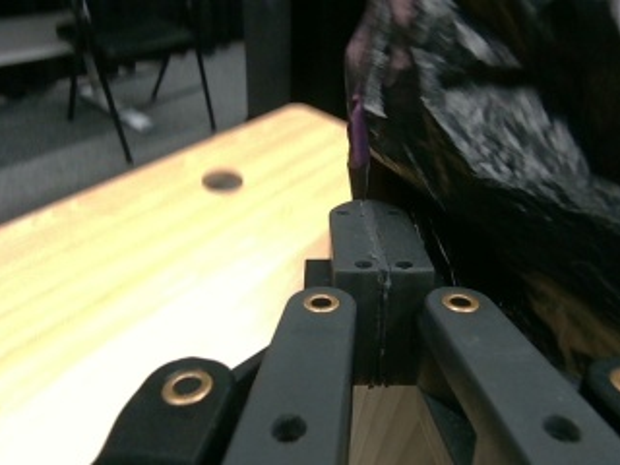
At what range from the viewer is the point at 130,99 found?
6.545 ft

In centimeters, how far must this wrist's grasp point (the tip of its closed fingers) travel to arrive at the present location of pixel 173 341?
27.4

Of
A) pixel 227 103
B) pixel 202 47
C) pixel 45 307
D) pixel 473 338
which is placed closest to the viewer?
pixel 473 338

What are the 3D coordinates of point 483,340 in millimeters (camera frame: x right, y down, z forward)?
(26, 16, 62)

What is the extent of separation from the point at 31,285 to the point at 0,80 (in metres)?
1.95

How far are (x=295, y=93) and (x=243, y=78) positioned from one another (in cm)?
90.6

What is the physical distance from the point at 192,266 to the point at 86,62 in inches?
66.51

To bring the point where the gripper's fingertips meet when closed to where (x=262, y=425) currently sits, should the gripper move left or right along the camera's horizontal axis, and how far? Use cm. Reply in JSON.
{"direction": "left", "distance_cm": 2.1}

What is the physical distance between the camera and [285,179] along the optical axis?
1.774ft

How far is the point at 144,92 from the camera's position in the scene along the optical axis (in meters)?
2.07

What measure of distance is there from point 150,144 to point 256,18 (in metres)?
0.69

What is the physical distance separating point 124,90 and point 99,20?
0.49 metres

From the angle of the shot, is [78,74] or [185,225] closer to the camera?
[185,225]

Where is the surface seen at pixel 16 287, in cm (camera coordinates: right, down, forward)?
(-25.0, 4.7, 37.0)

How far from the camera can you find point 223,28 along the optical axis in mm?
2534

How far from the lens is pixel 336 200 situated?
0.52 m

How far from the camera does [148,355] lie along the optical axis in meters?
0.33

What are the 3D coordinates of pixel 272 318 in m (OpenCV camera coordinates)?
(-0.032, 0.076, 0.372)

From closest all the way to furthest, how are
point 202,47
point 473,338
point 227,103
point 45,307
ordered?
1. point 473,338
2. point 45,307
3. point 227,103
4. point 202,47

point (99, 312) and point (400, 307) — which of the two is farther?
point (99, 312)

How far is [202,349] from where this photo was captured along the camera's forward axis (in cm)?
34.0

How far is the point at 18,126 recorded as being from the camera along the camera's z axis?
5.864 feet

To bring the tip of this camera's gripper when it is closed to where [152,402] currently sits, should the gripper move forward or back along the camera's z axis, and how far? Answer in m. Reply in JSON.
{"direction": "back", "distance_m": 0.059}

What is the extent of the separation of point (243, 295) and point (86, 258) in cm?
15.3

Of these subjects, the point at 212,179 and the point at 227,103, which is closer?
the point at 212,179

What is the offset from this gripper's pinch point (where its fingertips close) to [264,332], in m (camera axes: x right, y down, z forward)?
(-0.053, 0.077, 0.246)

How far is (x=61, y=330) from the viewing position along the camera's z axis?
13.49 inches
